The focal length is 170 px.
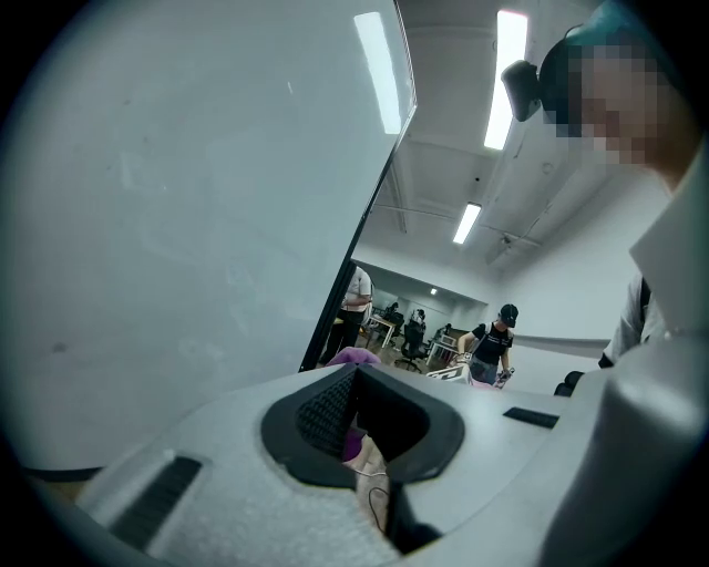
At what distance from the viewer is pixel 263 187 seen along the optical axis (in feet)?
0.45

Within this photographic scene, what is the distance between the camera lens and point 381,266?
4552 mm

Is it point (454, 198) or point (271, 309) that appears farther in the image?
point (454, 198)

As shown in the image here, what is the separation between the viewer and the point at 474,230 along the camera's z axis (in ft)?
9.85

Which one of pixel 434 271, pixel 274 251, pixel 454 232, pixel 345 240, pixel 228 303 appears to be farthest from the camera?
pixel 434 271

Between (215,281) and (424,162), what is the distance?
306.1 cm

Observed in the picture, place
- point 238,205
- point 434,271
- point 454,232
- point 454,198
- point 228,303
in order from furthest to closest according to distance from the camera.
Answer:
point 434,271 > point 454,232 > point 454,198 > point 228,303 > point 238,205

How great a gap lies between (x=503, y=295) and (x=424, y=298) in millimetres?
2042

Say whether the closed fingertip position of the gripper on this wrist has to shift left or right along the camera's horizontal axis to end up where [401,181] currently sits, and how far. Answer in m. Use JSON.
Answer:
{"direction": "right", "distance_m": 0.868}

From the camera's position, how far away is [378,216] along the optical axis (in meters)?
4.45

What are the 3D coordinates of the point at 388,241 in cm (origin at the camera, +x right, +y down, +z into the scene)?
(96.7, -107.4, 456.7)

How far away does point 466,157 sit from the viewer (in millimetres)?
1755

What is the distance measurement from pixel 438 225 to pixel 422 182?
4.406ft

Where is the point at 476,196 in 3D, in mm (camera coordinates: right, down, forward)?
(2088, -1422, 2292)

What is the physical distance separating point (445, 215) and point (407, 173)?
1297 mm

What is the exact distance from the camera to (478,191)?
2.17 meters

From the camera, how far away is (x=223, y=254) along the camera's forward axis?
0.13 m

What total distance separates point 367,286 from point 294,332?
1.88 metres

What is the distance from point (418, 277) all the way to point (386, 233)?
5.040 ft

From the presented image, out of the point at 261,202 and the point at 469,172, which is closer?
the point at 261,202

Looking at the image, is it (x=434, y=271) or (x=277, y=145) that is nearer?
(x=277, y=145)

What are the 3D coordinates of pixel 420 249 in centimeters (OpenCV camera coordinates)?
(177.4, -81.5, 424.4)

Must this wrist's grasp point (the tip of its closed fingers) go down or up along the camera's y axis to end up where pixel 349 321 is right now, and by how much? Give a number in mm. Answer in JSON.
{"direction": "down", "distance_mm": 514}

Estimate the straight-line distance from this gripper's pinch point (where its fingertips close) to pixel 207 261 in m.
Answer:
0.15

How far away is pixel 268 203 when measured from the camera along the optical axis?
15.0 cm

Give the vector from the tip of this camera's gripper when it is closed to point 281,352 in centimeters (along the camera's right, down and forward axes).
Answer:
(-12.1, 6.1, 13.0)

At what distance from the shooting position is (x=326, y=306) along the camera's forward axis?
1.024 feet
